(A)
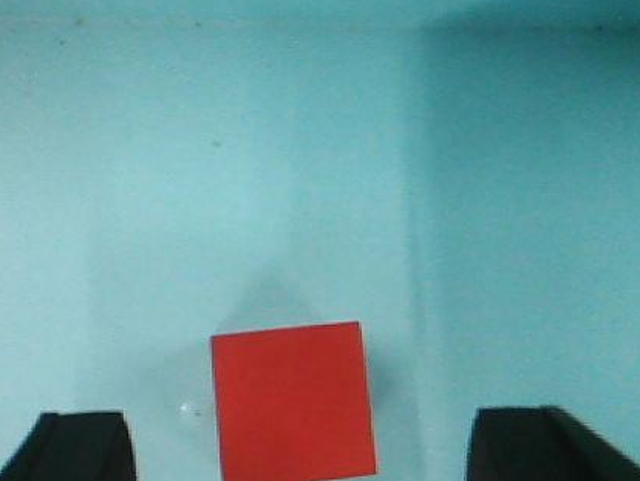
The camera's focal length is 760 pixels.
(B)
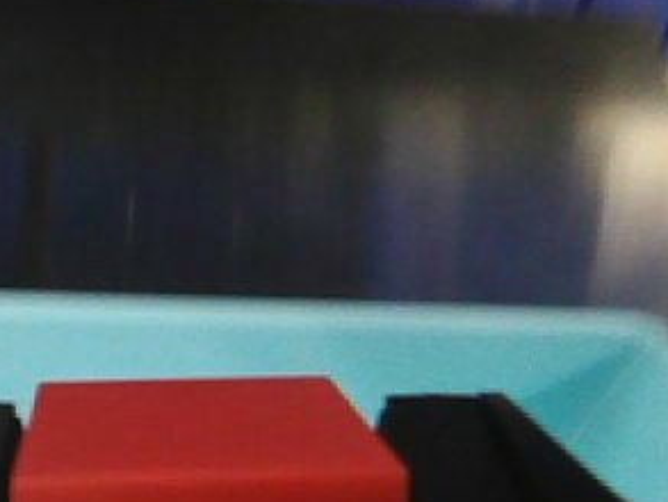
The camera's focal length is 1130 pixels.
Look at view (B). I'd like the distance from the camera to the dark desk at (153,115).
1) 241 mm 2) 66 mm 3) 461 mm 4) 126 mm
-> 3)
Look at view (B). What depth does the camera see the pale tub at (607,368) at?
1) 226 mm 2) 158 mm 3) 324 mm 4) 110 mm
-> 3)
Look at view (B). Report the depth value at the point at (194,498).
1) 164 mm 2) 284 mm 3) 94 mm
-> 3)
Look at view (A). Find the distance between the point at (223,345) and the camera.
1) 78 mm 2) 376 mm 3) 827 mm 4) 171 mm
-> 4)
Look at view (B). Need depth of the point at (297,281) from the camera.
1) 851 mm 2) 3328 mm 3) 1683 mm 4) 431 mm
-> 4)
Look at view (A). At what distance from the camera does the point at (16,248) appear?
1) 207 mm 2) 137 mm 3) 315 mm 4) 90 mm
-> 1)
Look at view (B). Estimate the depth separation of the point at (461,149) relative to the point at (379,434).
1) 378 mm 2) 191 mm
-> 1)
